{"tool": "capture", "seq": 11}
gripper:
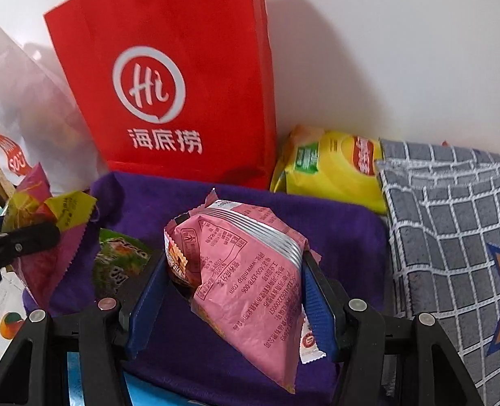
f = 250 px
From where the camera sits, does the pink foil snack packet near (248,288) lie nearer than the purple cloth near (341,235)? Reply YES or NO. YES
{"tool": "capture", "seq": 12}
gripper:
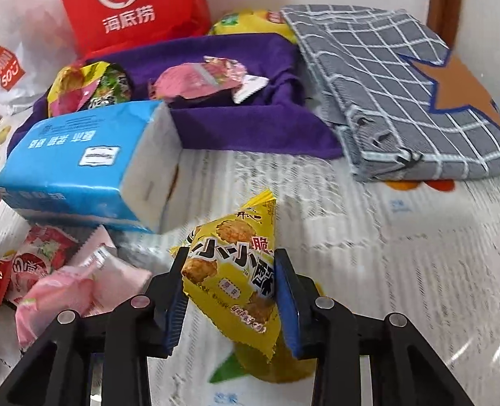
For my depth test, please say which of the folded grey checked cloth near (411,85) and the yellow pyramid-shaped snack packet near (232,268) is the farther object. the folded grey checked cloth
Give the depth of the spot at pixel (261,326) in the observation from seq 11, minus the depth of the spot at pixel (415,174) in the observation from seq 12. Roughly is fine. -8cm
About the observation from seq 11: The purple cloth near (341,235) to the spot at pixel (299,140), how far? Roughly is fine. 13cm
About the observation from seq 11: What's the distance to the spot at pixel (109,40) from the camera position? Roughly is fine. 17cm
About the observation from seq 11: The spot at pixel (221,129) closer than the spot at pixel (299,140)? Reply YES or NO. YES
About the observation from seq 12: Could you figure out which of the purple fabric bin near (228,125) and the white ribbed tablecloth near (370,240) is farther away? the purple fabric bin
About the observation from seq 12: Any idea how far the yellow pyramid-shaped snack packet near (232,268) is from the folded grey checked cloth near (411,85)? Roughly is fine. 28cm
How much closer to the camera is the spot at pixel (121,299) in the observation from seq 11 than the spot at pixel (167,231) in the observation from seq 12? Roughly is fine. 9cm
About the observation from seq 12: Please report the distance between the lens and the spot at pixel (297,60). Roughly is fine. 27cm
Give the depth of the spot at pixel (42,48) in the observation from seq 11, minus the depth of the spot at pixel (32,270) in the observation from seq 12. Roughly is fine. 14cm
